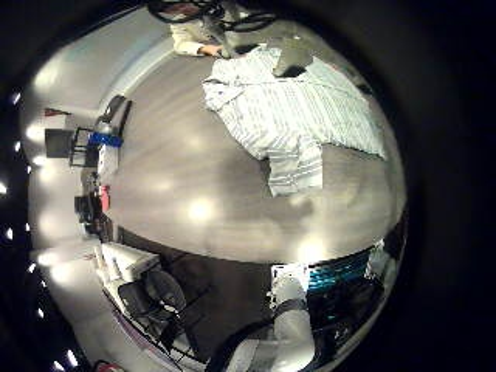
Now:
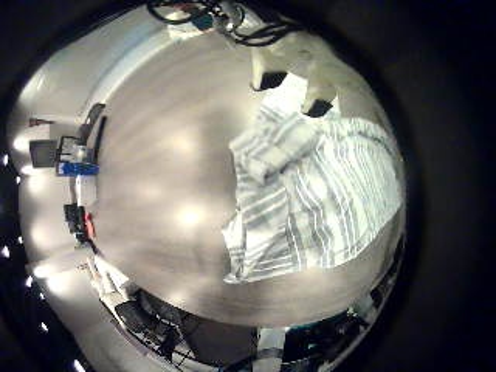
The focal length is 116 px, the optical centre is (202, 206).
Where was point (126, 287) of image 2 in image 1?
[132, 267]
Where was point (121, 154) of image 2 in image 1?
[147, 124]
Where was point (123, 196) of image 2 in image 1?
[146, 153]
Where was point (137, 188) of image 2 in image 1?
[161, 142]
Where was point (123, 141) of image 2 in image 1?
[149, 115]
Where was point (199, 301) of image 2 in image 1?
[209, 234]
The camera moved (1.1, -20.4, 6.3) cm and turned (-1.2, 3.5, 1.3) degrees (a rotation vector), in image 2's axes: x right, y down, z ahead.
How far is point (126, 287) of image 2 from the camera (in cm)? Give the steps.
Same point in image 1: (132, 267)
Lens distortion: too large to triangulate
Depth ≈ 100.6 cm
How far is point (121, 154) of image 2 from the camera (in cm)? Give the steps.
Same point in image 1: (147, 124)
Lens distortion: too large to triangulate
Depth ≈ 37.3 cm
